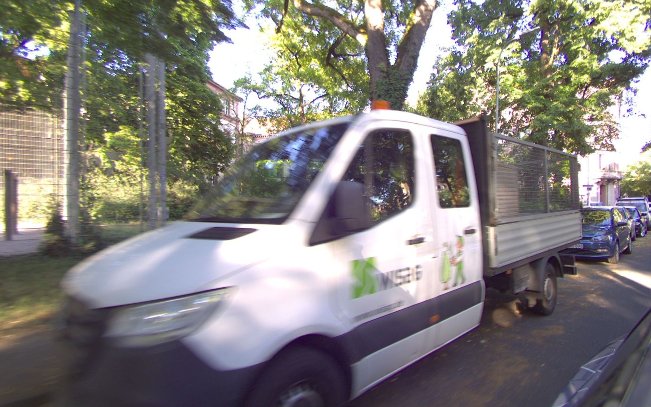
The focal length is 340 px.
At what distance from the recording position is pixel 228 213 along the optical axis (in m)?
2.32

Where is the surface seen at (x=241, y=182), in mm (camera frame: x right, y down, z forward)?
(-619, -127, 2624)

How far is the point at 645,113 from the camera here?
21.5 metres

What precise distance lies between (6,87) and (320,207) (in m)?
7.26

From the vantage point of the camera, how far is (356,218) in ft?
9.64

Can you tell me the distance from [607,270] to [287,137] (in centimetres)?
837

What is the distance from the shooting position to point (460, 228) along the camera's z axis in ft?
9.87

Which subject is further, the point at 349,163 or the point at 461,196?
the point at 461,196

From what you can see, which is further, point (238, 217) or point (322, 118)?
point (322, 118)

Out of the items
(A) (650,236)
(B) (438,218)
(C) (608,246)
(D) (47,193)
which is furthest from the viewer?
(A) (650,236)

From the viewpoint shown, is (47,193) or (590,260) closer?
(47,193)

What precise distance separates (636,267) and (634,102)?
20700 millimetres

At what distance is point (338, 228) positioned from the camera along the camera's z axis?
3.35 m

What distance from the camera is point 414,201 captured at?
2.67m

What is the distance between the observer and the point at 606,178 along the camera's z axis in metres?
43.7

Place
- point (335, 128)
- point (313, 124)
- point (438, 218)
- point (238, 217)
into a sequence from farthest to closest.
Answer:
point (438, 218) → point (313, 124) → point (335, 128) → point (238, 217)

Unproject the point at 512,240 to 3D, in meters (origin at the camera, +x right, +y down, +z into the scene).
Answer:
(2.07, 0.43, 3.64)

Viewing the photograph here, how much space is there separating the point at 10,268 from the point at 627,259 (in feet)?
44.3

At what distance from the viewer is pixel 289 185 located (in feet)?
13.3

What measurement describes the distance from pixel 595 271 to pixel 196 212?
8453mm

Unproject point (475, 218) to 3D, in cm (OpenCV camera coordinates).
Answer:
(148, 18, 324)

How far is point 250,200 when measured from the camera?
2.60 m

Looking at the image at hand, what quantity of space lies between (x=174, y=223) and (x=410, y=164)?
196 cm
